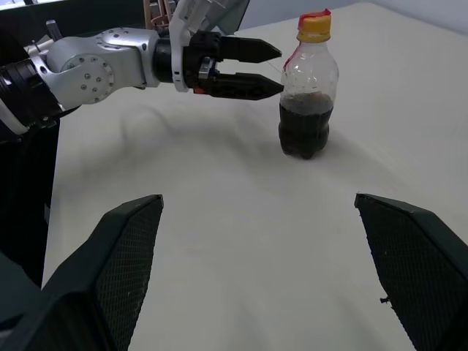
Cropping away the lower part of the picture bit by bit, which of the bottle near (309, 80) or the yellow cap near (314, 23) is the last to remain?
the yellow cap

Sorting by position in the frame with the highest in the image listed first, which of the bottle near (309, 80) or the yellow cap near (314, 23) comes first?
the yellow cap

